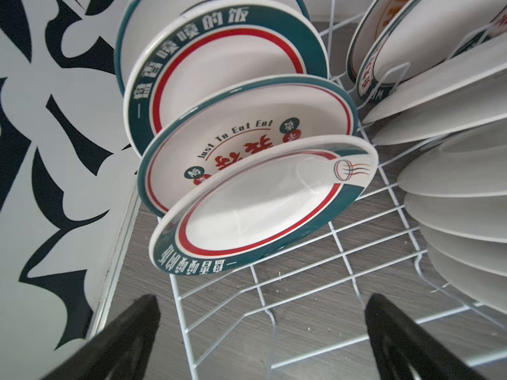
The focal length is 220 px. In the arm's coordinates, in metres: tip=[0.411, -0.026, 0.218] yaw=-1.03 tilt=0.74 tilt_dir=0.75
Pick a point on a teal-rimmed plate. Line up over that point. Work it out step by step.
Teal-rimmed plate: at (147, 16)
Going straight down, the gripper lands at: (286, 266)
Error right in the image: about -0.085 m
Error up in the image: about 0.181 m
Image right, in the arm's axes = (cos(yaw), sin(yaw)) = (cos(-1.03), sin(-1.03)) = (0.515, -0.857)
Image up, in the arm's axes = (-sin(yaw), cos(yaw)) = (0.857, 0.515)
Move = error right * image right + error up * image up = -0.085 * (0.515, -0.857) + 0.181 * (0.857, 0.515) = (0.111, 0.166) m
Goal = tip + move = (0.411, -0.026) + (0.111, 0.166) = (0.522, 0.140) m
Length of the move = sqrt(0.111^2 + 0.166^2) = 0.200 m
Lined up already (within 0.02 m)? 0.200 >= 0.02, so no
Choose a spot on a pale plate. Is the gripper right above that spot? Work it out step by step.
Pale plate: at (278, 195)
Going straight down, the gripper lands at: (286, 266)
Error right in the image: about 0.001 m
Error up in the image: about 0.070 m
Image right, in the arm's axes = (cos(yaw), sin(yaw)) = (cos(-1.03), sin(-1.03)) = (0.515, -0.857)
Image up, in the arm's axes = (-sin(yaw), cos(yaw)) = (0.857, 0.515)
Move = error right * image right + error up * image up = 0.001 * (0.515, -0.857) + 0.070 * (0.857, 0.515) = (0.061, 0.035) m
Goal = tip + move = (0.411, -0.026) + (0.061, 0.035) = (0.472, 0.009) m
Length of the move = sqrt(0.061^2 + 0.035^2) = 0.070 m
Lined up (within 0.02 m)? 0.070 >= 0.02, so no
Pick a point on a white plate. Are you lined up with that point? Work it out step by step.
White plate: at (446, 212)
Going straight down, the gripper lands at: (286, 266)
Error right in the image: about 0.133 m
Error up in the image: about 0.047 m
Image right, in the arm's axes = (cos(yaw), sin(yaw)) = (cos(-1.03), sin(-1.03)) = (0.515, -0.857)
Image up, in the arm's axes = (-sin(yaw), cos(yaw)) = (0.857, 0.515)
Move = error right * image right + error up * image up = 0.133 * (0.515, -0.857) + 0.047 * (0.857, 0.515) = (0.109, -0.090) m
Goal = tip + move = (0.411, -0.026) + (0.109, -0.090) = (0.520, -0.116) m
Length of the move = sqrt(0.109^2 + (-0.090)^2) = 0.141 m
Lined up (within 0.02 m)? 0.141 >= 0.02, so no
